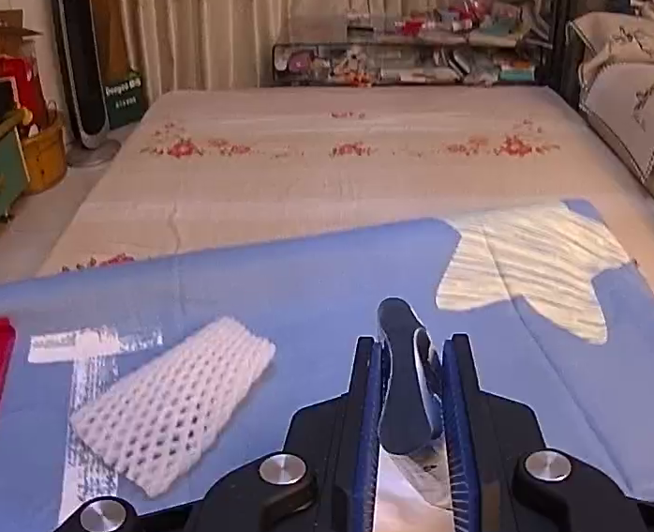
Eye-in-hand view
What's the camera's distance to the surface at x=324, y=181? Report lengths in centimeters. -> 174.5 centimeters.
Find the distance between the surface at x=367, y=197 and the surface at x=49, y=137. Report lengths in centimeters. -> 139.0 centimeters.
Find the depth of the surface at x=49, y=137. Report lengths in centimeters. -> 213.0 centimeters.
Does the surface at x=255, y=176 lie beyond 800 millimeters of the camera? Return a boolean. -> True
